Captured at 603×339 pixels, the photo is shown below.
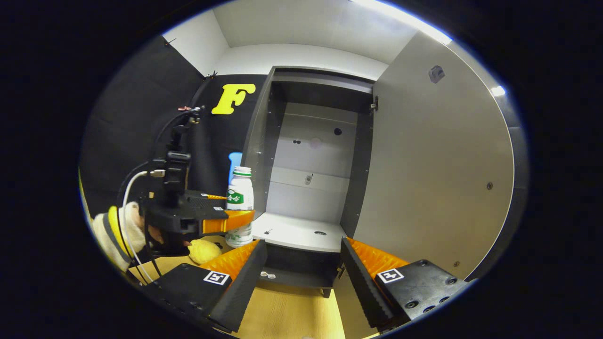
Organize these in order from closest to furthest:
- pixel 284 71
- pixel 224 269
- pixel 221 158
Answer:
pixel 224 269
pixel 284 71
pixel 221 158

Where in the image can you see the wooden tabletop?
[287,315]

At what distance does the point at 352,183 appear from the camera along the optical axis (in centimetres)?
56.6

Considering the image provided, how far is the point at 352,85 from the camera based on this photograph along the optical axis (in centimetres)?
40.1

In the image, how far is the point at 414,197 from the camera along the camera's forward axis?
185 millimetres

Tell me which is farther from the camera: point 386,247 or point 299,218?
point 299,218

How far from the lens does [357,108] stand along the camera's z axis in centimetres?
58.2

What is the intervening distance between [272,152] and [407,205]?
0.522m

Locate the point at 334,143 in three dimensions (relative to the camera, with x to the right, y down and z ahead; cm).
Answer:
(14.1, -15.0, 64.7)

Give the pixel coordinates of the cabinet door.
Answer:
(434,178)

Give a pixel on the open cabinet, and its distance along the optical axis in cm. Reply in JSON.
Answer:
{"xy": [311, 160], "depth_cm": 64.2}

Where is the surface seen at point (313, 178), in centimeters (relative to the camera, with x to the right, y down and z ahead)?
(4.7, 2.4, 63.0)

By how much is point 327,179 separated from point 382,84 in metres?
0.463

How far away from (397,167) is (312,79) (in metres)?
0.403

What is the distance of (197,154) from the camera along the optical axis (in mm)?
788

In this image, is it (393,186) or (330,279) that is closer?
(393,186)

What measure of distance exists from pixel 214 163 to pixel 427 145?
965mm

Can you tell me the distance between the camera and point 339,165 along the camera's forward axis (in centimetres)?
63.3

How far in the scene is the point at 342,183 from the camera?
62.3cm

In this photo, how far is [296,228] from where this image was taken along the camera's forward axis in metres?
0.495
